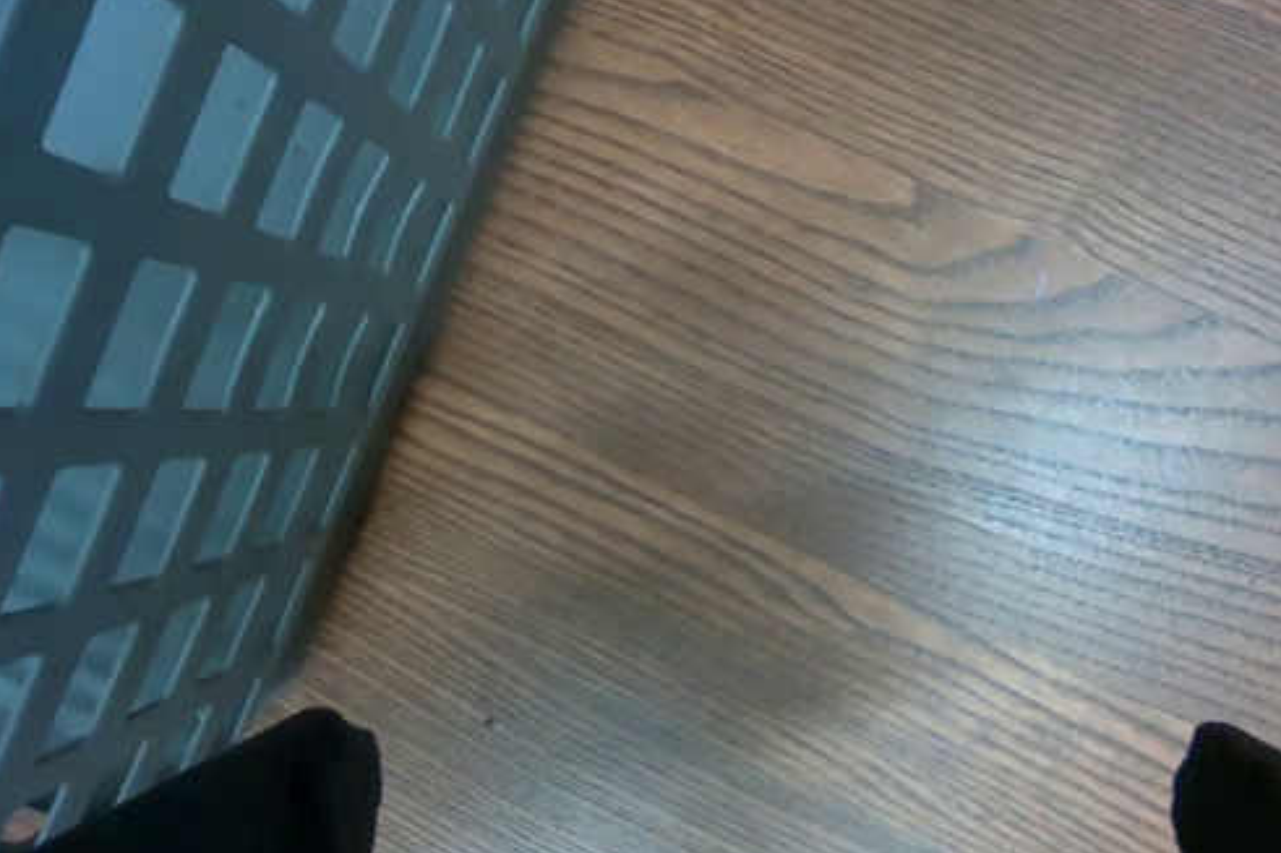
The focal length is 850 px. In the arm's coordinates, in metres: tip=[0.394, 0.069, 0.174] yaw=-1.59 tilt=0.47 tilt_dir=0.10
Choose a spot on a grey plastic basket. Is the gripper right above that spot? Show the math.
Grey plastic basket: pixel (217, 149)
Spot straight below the gripper: (795, 569)
Offset right in the picture: about -0.094 m
Offset up in the picture: about 0.084 m
Picture right, in the arm's axes = (cos(yaw), sin(yaw)) = (cos(-1.59), sin(-1.59)) = (-0.019, -1.000)
Picture up, in the arm's axes = (-sin(yaw), cos(yaw)) = (1.000, -0.019)
Move = offset right * picture right + offset up * picture up = -0.094 * (-0.019, -1.000) + 0.084 * (1.000, -0.019) = (0.086, 0.092) m
Goal = tip + move = (0.394, 0.069) + (0.086, 0.092) = (0.480, 0.161) m
Distance to move = sqrt(0.086^2 + 0.092^2) = 0.126 m
Lined up (within 0.02 m)? 0.126 >= 0.02, so no
